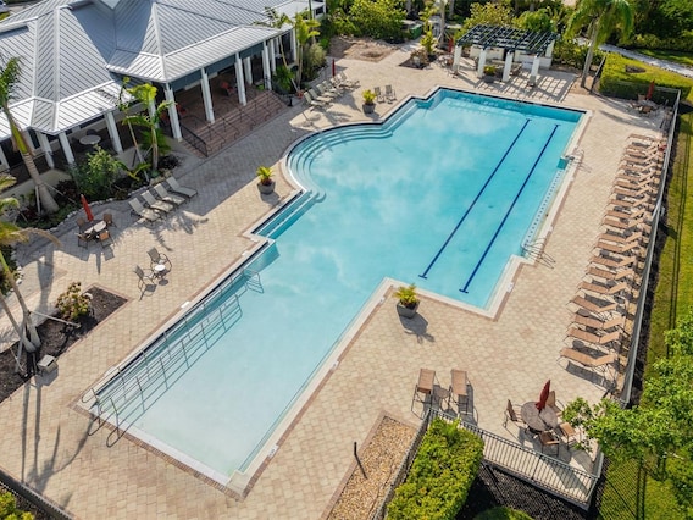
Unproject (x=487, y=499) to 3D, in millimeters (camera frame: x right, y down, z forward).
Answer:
(3676, 6257, 13887)

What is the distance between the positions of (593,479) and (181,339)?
13.8m

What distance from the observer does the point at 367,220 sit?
25698 millimetres

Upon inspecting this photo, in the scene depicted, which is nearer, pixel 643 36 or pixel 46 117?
pixel 46 117

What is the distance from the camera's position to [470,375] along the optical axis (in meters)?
17.5

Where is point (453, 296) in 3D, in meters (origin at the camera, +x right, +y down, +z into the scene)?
(4.36, 1.47, 21.71)

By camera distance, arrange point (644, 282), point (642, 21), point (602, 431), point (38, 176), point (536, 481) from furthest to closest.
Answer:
point (642, 21)
point (38, 176)
point (644, 282)
point (536, 481)
point (602, 431)

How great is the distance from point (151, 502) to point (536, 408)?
1107cm

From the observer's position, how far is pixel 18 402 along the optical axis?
16.6 meters

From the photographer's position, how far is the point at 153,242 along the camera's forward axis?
76.4 ft

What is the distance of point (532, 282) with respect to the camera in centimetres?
2137

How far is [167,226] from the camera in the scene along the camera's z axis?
24.2 m

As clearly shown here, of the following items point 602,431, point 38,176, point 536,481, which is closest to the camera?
point 602,431

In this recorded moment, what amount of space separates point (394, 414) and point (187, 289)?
9664mm

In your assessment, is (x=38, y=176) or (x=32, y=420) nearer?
(x=32, y=420)

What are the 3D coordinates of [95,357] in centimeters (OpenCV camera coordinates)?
(-856, 331, 1803)

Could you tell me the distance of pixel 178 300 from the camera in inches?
800

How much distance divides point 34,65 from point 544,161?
2776 centimetres

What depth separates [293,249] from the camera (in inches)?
937

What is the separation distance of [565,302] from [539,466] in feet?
25.0

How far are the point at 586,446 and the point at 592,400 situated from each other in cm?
197

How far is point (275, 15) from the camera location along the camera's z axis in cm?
3430

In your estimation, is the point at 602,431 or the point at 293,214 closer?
the point at 602,431
